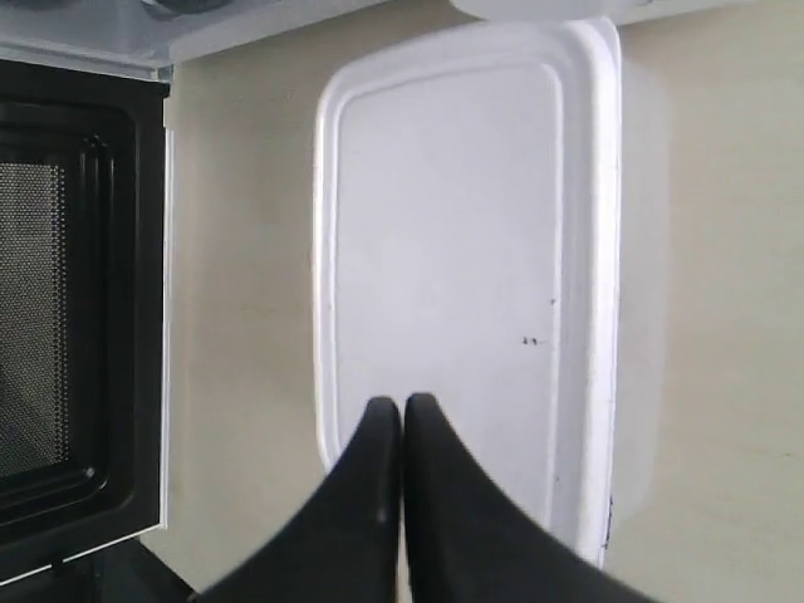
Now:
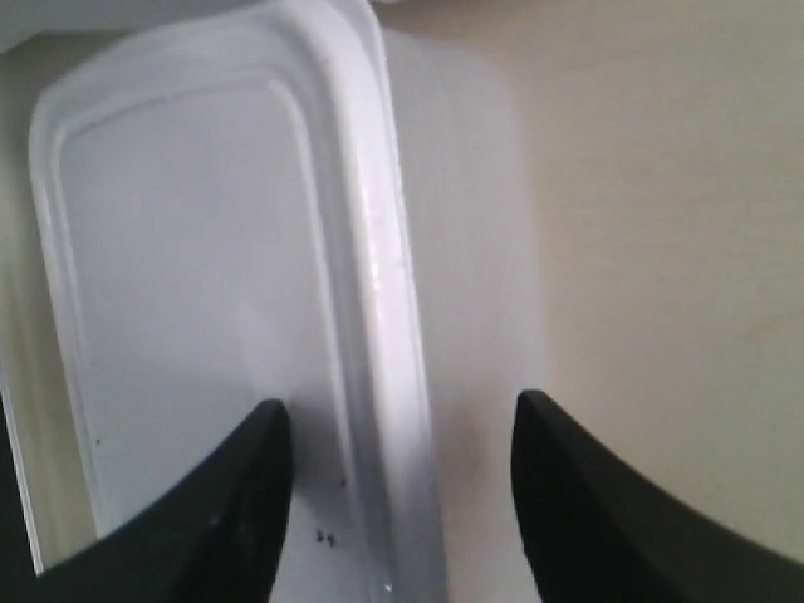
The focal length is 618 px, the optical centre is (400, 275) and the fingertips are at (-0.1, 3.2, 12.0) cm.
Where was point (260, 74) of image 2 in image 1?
[534, 59]
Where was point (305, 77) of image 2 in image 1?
[569, 61]
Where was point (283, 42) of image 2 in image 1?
[557, 41]
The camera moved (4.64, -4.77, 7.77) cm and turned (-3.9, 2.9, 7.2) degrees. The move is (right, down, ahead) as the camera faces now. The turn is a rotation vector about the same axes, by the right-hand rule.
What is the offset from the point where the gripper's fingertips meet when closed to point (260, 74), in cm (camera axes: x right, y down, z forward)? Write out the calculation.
Match in image 1: (534, 59)
Lens distortion: small
Corrected for the turn = (534, 59) rotated by (3.9, -2.9, -7.2) degrees = (474, -1)
Parallax in x = 474 - 260 = 214 px
Pixels from centre = 474 - 400 = 74 px
Depth = (focal length * move right - pixels from centre * move ahead) / parallax = (618 * 4.64 - 74 * 7.77) / 214 = (2867.52 - 574.98) / 214 = 2292.54 / 214 = 10.7 cm
Right of the camera = (x - centre x) * depth / focal length = (260 - 400) * 10.7 / 618 = -2.4 cm
Down from the camera = (y - centre y) * depth / focal length = (74 - 275) * 10.7 / 618 = -3.5 cm
Offset = (right, down, depth) - fingertips = (-2.4, -3.5, 10.7) - (-0.1, 3.2, 12.0) = (-2.3, -6.7, -1.3) cm
Between the fingers? no
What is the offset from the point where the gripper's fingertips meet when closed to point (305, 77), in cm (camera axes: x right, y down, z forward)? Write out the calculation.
Match in image 1: (569, 61)
Lens distortion: small
Corrected for the turn = (569, 61) rotated by (3.9, -2.9, -7.2) degrees = (509, -3)
Parallax in x = 509 - 305 = 204 px
Pixels from centre = 509 - 400 = 109 px
Depth = (focal length * move right - pixels from centre * move ahead) / parallax = (618 * 4.64 - 109 * 7.77) / 204 = (2867.52 - 846.93) / 204 = 2020.59 / 204 = 9.9 cm
Right of the camera = (x - centre x) * depth / focal length = (305 - 400) * 9.9 / 618 = -1.5 cm
Down from the camera = (y - centre y) * depth / focal length = (77 - 275) * 9.9 / 618 = -3.2 cm
Offset = (right, down, depth) - fingertips = (-1.5, -3.2, 9.9) - (-0.1, 3.2, 12.0) = (-1.4, -6.4, -2.1) cm
Between the fingers? no
